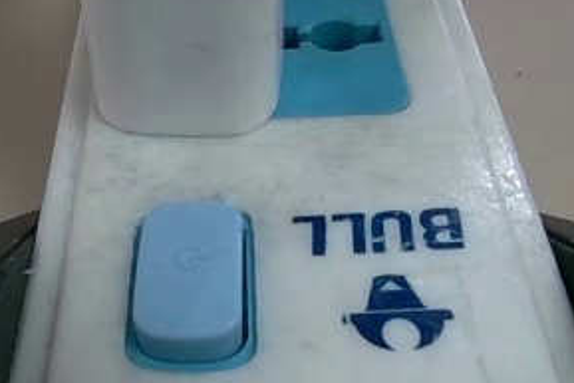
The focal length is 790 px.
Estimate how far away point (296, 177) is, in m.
0.093
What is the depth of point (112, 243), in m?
0.087
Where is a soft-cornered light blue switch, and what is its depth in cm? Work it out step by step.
Location: (193, 284)
Edge pixels: (132, 284), (253, 284)
Size in the image = 253 - 132 = 121 px
True size ≈ 1.2 cm
Distance from the camera = focal length · true size / size in the image = 790 · 1.2 / 121 = 7.8 cm
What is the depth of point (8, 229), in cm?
9.2
